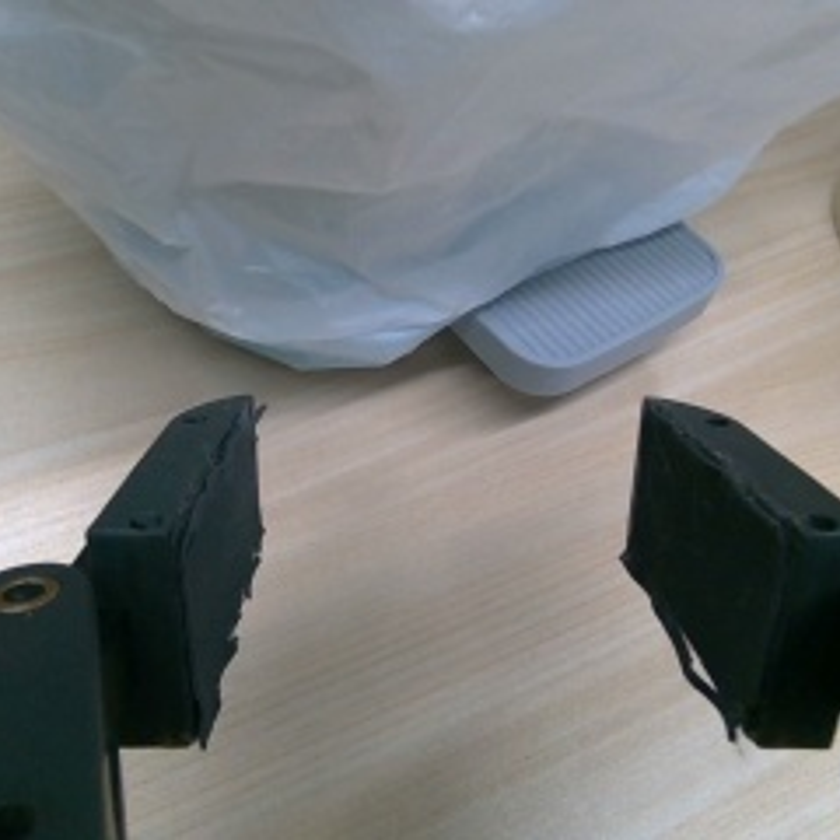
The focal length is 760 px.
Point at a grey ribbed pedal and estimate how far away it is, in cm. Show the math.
Position in the image: (589, 313)
Edges: (571, 263), (621, 363)
Size in the image = √((621 - 571)² + (363 - 263)²) = 112 px
Real size ≈ 2.7 cm
Distance = focal length · real size / size in the image = 760 · 2.7 / 112 = 18.3 cm
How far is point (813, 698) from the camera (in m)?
0.07
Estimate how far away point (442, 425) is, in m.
0.19
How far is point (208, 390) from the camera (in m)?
0.18
